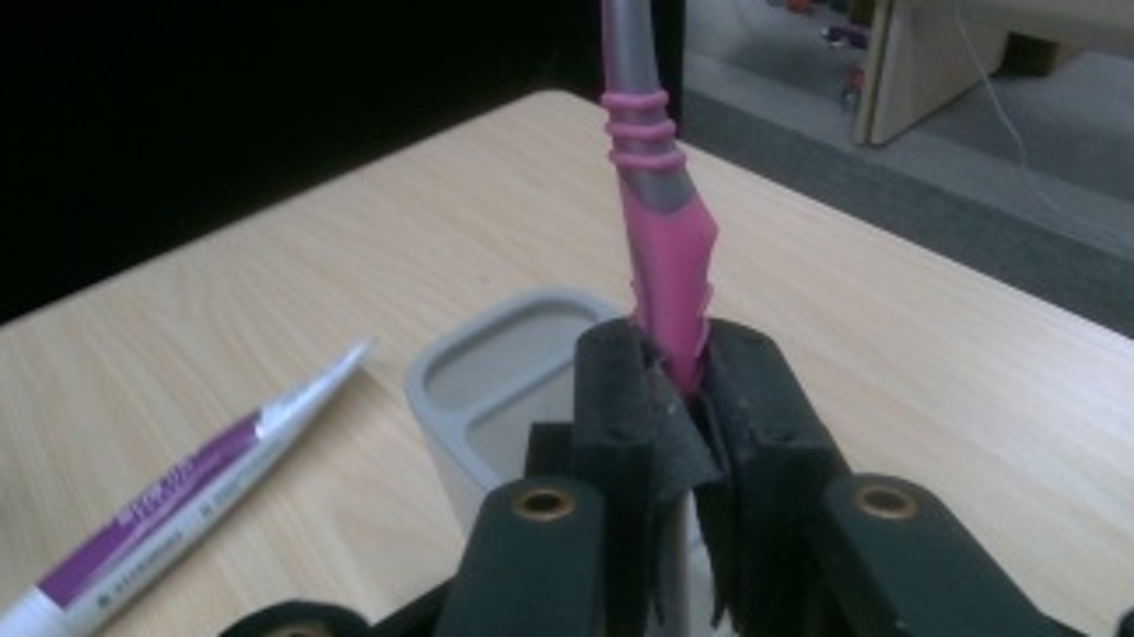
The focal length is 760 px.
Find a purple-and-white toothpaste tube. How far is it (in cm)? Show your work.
Position in the image: (152, 530)
Opposite edges: (164, 477), (208, 527)
Size in the image = √((208 − 164)² + (527 − 477)²) = 67 px
Real size ≈ 2.9 cm
Depth = focal length × real size ÷ size in the image = 760 × 2.9 ÷ 67 = 32.9 cm
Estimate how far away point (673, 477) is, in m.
0.08
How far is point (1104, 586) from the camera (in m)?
0.30
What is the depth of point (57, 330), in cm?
45.7
